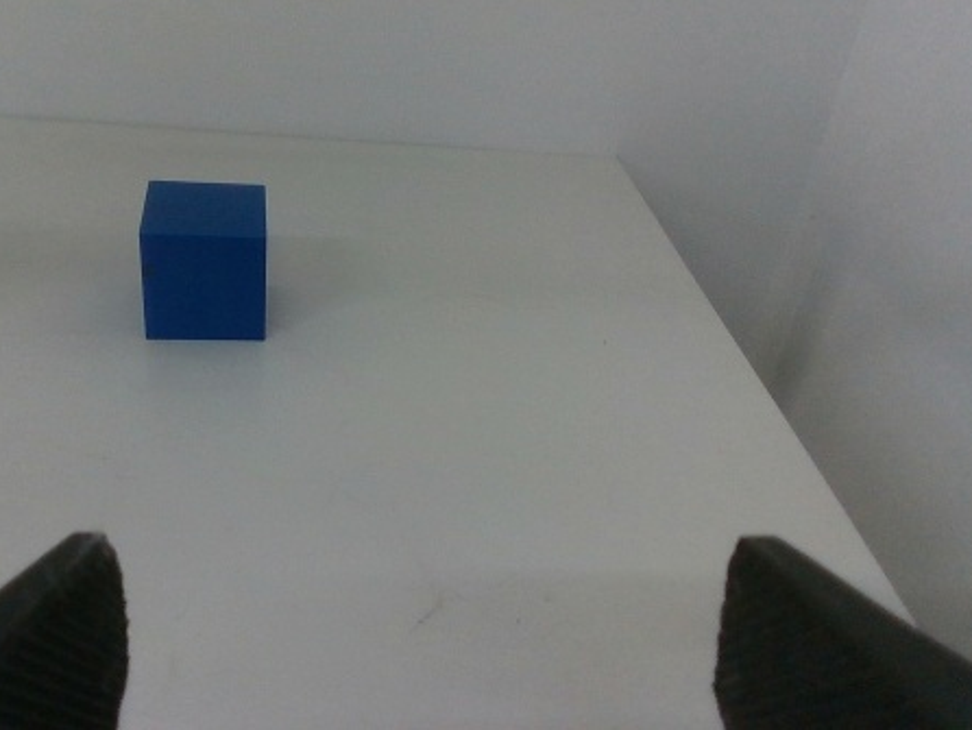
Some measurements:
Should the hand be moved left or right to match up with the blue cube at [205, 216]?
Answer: left
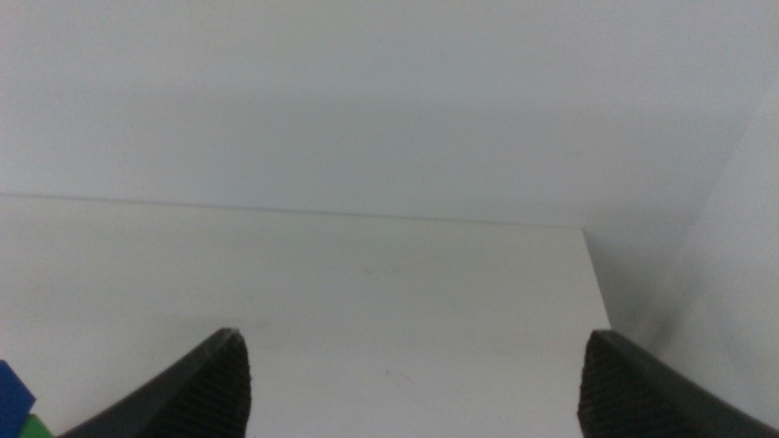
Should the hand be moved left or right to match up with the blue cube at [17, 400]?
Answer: left
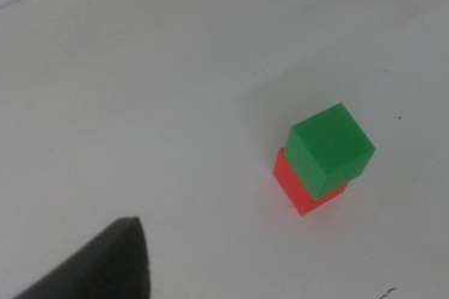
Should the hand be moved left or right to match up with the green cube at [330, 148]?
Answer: right
